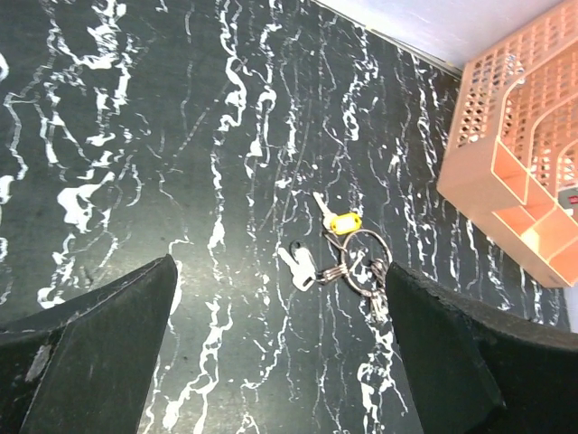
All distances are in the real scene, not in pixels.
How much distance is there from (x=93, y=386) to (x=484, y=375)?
3.55 inches

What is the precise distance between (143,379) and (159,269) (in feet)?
0.121

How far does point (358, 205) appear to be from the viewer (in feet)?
1.497

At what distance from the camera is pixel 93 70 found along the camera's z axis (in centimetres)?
32.4

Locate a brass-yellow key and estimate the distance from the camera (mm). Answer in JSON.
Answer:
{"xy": [340, 220], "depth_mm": 431}

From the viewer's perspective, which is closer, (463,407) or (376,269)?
(463,407)

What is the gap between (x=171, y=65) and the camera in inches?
14.40

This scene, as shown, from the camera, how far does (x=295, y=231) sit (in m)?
0.400

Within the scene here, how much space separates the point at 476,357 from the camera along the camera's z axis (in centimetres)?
7.7

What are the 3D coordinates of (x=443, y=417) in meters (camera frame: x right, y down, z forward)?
(0.043, 0.052, 0.092)

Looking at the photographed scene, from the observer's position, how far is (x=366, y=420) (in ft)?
1.289

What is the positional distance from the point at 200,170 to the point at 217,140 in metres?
0.041

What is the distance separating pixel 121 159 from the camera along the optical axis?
32.0 cm

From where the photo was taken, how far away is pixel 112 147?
31.8cm

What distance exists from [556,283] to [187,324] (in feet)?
2.143

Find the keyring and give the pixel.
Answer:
(358,250)

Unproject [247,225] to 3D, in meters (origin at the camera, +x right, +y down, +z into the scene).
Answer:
(-0.036, 0.006, 0.371)

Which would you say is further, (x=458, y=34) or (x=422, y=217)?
(x=458, y=34)

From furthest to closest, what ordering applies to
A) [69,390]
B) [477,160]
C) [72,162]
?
[477,160] → [72,162] → [69,390]

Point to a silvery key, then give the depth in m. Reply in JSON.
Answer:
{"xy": [297, 266], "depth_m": 0.389}
